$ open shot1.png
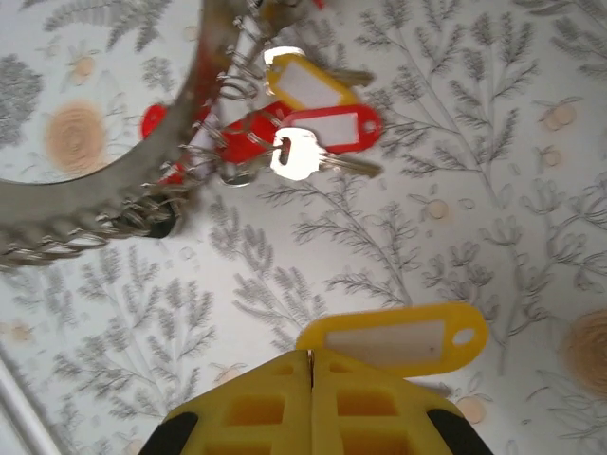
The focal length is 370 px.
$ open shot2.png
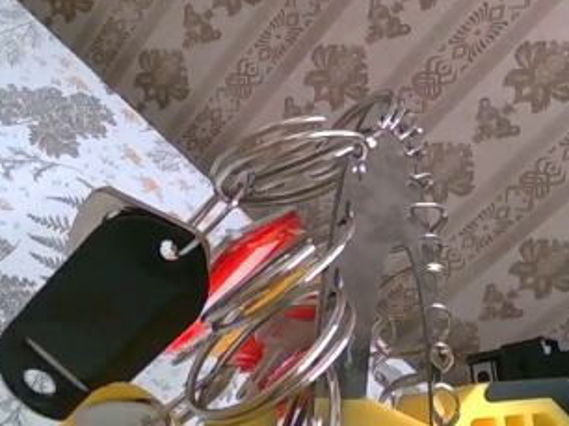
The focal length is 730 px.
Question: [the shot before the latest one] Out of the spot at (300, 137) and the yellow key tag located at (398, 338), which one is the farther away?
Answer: the spot at (300, 137)

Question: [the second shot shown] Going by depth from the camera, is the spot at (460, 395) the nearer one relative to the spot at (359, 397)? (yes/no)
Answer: no

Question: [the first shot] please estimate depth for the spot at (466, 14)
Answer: 17.5 centimeters

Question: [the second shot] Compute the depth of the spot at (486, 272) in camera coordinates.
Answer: 74.4 centimeters

